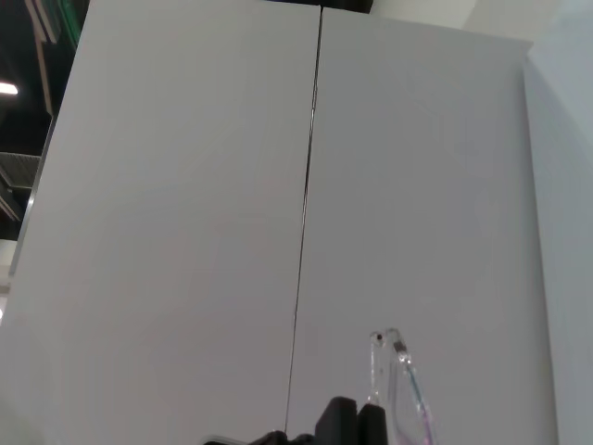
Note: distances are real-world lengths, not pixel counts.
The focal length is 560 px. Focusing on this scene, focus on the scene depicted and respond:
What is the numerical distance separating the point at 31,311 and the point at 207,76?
0.403m

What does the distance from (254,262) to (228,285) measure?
0.046 meters

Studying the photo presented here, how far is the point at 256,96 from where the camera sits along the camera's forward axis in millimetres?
830

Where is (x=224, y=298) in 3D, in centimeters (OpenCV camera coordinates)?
(-10.3, 9.8, 74.1)

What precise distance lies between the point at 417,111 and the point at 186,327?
46.3 cm

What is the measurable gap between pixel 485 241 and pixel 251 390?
1.283 ft

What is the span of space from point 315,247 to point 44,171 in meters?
0.383

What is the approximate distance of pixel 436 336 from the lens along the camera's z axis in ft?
2.506

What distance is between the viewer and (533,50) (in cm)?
87.4

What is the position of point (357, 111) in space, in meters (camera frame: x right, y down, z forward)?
(0.082, -0.168, 0.842)

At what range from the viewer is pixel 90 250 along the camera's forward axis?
0.740 m

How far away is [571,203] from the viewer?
74.3cm

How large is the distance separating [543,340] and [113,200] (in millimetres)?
619

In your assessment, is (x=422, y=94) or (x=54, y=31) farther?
(x=54, y=31)

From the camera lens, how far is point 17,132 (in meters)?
4.071

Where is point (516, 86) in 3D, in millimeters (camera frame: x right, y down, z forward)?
(337, -217, 893)

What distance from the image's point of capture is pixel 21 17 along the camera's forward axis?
311.5cm

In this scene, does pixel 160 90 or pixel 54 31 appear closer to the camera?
pixel 160 90

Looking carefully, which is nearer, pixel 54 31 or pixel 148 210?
pixel 148 210

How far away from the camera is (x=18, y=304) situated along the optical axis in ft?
2.337

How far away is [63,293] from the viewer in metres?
0.721
